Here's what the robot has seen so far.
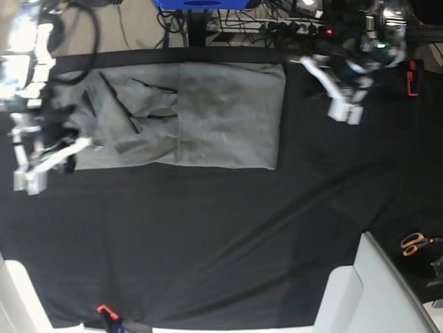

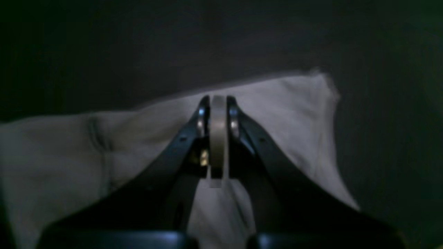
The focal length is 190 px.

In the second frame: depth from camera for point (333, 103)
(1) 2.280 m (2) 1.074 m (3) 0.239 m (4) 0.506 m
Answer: (3) 0.239 m
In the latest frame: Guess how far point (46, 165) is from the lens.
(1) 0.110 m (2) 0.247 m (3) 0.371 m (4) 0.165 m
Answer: (2) 0.247 m
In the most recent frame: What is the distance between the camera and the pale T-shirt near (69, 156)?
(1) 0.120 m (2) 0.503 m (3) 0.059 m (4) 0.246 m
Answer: (4) 0.246 m
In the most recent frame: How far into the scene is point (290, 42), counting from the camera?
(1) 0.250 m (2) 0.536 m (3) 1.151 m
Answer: (1) 0.250 m
